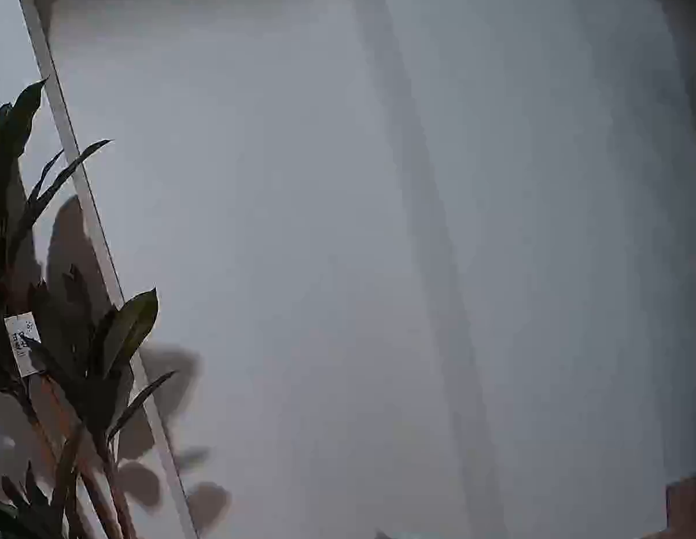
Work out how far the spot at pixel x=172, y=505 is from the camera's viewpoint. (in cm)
125.8 centimeters.
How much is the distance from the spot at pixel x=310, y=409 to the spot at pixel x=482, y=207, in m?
0.667 meters.
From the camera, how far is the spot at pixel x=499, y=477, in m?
1.450 meters.
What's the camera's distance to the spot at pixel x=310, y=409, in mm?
1538 millimeters.
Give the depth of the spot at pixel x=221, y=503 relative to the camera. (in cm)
148.0 centimeters.
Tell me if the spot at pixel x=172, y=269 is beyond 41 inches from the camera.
Yep.
